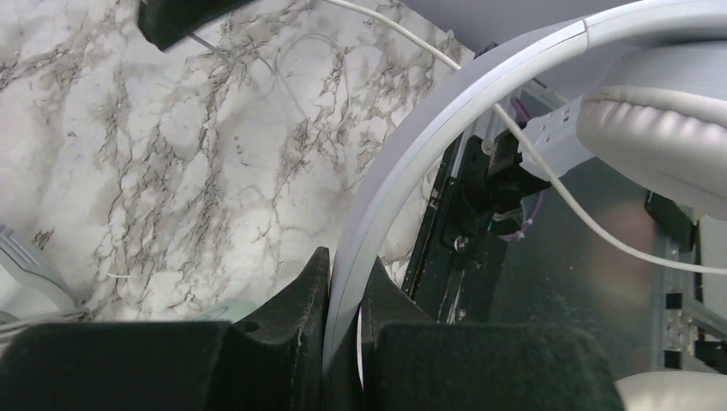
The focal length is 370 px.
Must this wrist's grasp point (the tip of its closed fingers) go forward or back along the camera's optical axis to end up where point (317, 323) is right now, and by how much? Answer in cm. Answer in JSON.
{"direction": "back", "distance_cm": 6.7}

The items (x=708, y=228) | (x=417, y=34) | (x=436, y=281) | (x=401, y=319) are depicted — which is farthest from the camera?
(x=708, y=228)

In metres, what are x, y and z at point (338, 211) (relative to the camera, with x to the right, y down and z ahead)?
(-0.038, 0.002, 0.489)

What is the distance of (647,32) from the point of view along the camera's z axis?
8.8 cm

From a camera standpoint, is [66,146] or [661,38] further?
[66,146]

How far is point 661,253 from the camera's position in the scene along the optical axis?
0.74 metres

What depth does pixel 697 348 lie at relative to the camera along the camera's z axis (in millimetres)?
704

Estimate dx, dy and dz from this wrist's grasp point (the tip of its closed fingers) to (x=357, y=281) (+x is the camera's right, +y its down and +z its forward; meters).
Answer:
(0.005, -0.001, -0.057)

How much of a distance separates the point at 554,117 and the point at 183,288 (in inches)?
17.51

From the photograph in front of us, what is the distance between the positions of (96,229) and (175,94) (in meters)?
0.18

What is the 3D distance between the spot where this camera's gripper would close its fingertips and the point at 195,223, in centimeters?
32.6

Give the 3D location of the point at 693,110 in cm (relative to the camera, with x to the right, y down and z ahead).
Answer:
(7.9, -2.4, 8.9)

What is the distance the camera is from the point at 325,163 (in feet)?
1.64

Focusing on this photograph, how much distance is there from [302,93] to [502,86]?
0.47 metres

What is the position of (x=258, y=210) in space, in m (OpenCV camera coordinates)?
(-0.131, 0.000, 0.449)

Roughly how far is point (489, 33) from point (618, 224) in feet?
1.44

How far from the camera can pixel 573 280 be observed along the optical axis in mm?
623

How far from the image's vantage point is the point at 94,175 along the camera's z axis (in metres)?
0.39

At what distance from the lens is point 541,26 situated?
627mm

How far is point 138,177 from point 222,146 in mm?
97

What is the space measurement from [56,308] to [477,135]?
580 millimetres

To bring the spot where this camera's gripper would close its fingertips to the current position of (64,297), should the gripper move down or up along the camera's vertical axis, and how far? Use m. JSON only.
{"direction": "down", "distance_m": 0.056}

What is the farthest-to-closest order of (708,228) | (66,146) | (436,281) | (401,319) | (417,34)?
(708,228) → (417,34) → (436,281) → (66,146) → (401,319)

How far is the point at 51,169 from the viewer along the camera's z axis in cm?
37.5

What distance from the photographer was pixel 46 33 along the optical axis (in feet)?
1.33

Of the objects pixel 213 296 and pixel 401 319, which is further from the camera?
pixel 213 296
